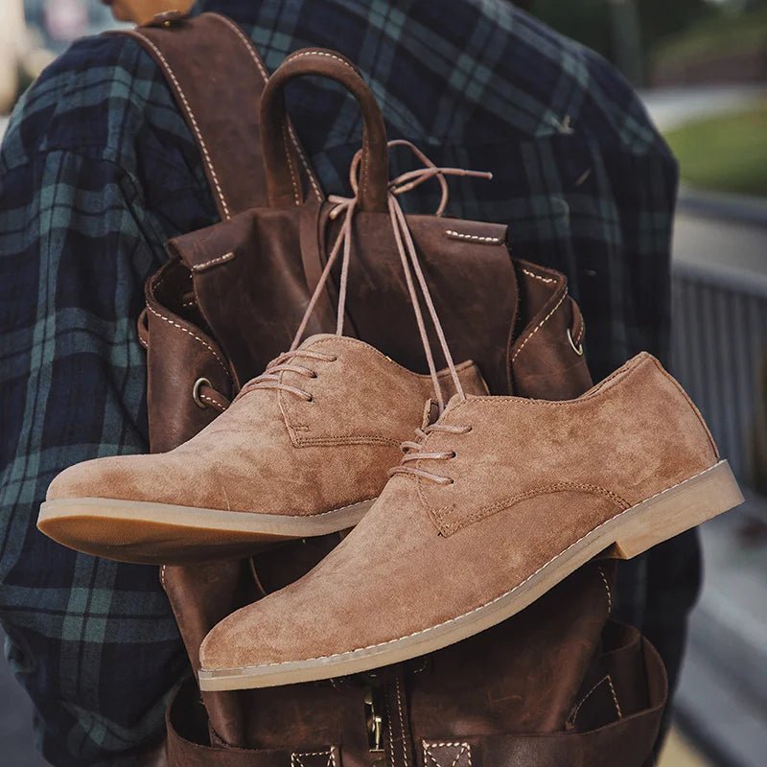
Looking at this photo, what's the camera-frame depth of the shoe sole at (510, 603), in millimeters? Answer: 912 mm.
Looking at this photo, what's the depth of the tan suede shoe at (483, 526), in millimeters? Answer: 919 mm.
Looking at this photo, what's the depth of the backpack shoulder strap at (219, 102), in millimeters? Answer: 1102 mm.
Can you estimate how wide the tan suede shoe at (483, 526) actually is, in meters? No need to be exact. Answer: 0.10 m.
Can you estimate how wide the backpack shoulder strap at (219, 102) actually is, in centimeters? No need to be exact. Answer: 5 cm.
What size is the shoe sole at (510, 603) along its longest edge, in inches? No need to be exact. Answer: 11 in.
